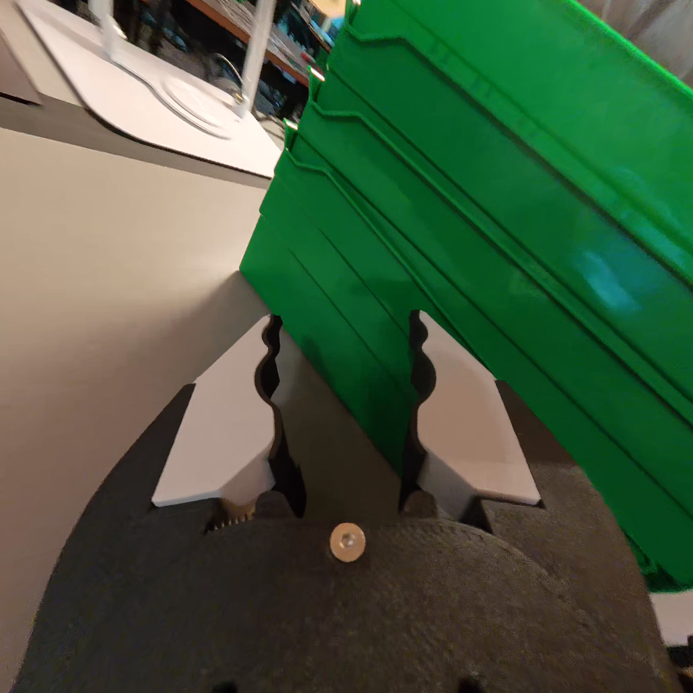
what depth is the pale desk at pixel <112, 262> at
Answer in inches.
6.2 inches.
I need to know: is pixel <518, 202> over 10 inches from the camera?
No.
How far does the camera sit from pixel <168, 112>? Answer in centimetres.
27.2 centimetres.
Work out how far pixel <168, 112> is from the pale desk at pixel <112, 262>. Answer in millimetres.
211 millimetres.
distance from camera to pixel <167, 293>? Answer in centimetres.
16.9 centimetres.
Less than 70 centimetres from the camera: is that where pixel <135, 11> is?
No.
